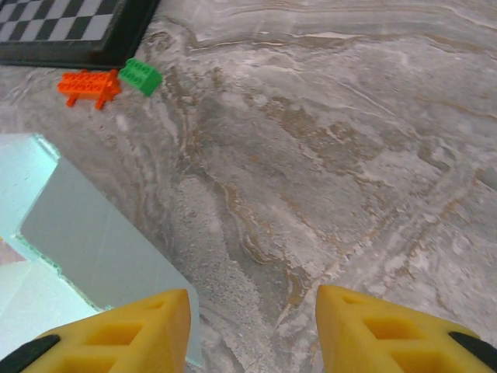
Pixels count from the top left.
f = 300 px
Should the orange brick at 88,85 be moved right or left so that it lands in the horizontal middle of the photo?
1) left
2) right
2) right
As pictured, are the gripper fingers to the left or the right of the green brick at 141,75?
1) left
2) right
2) right
